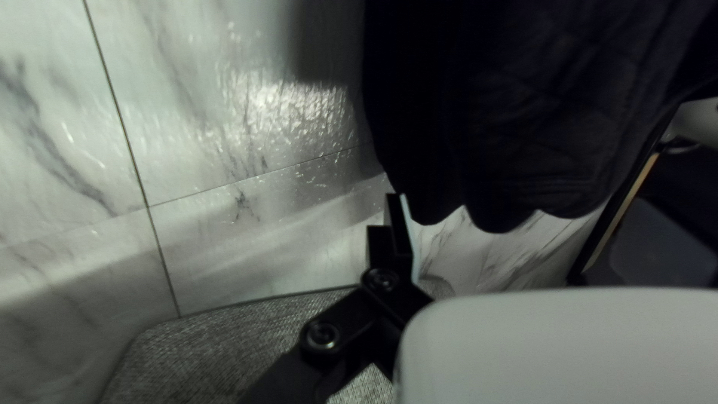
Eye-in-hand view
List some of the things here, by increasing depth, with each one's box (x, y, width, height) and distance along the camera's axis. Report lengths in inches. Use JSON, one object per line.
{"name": "black quilted jacket", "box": [363, 0, 355, 232], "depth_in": 5.4}
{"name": "gray woven fabric mat", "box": [99, 279, 354, 125], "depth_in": 7.3}

